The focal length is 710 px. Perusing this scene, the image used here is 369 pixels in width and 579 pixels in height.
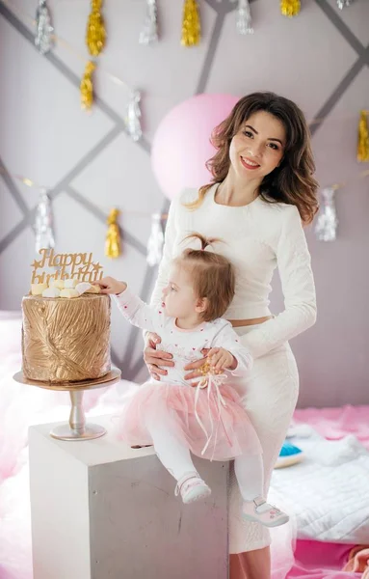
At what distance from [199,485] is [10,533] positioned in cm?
98

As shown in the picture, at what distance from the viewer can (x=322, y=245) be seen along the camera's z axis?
143 inches

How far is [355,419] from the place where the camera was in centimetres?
352

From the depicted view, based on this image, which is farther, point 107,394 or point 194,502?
point 107,394

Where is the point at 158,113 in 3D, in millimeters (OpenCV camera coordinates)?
(-130, -877, 3520)

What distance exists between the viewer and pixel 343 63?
3.57 m

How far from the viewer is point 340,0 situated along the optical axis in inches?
138

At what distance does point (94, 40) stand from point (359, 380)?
220 centimetres

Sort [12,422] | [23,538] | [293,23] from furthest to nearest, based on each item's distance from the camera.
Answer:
[293,23] → [12,422] → [23,538]

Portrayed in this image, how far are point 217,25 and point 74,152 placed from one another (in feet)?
3.12

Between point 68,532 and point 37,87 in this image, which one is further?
point 37,87

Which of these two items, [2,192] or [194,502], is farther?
[2,192]

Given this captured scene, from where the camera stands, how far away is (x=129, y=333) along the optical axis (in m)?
3.68

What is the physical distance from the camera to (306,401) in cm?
371

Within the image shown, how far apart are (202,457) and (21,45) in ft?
8.55

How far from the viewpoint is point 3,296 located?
12.0 feet

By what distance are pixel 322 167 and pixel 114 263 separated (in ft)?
3.85

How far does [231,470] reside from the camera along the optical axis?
181 centimetres

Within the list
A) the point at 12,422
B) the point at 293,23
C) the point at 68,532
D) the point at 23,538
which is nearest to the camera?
the point at 68,532

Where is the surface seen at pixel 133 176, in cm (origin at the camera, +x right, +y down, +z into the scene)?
(-26, -57, 358)

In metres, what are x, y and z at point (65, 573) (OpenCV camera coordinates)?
(-0.29, 0.69, 1.71)

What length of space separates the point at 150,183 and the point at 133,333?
0.77 metres

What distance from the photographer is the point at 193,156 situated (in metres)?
3.16
